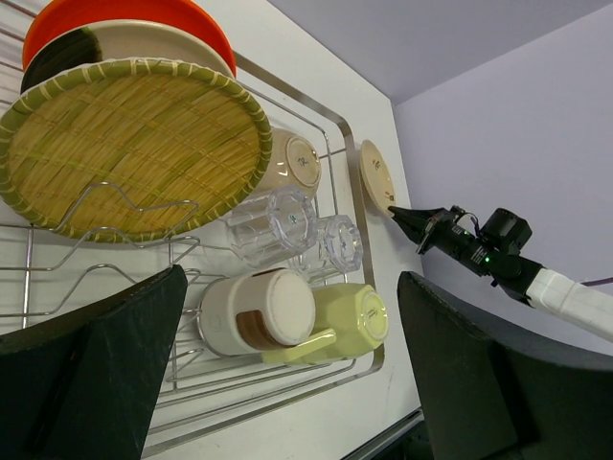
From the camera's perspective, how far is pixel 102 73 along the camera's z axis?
0.612 feet

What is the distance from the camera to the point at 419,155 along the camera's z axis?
36.81 inches

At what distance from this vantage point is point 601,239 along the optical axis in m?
0.69

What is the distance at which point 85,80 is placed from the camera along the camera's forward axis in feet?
0.61

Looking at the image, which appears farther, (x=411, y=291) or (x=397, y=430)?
(x=397, y=430)

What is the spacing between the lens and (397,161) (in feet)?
2.90

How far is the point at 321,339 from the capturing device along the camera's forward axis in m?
0.35

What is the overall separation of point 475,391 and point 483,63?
3.140 feet

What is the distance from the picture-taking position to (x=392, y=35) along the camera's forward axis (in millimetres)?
731

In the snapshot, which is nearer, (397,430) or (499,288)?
(397,430)

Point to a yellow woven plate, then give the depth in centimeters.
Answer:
[134,144], 25.0 centimeters

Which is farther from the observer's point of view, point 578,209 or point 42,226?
point 578,209

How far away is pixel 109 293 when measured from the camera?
314 mm

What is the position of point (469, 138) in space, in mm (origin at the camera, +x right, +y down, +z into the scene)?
(380, -217, 861)

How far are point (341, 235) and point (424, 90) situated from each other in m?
0.69

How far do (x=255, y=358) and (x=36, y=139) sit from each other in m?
0.30

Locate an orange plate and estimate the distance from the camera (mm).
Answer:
(115, 13), 234 mm

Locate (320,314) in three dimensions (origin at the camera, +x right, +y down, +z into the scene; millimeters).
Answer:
(15, 80, 365)

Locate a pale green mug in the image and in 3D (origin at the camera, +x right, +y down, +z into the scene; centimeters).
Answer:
(354, 316), at (4.7, 7.9, 35.2)

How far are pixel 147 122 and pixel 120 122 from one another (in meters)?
0.02
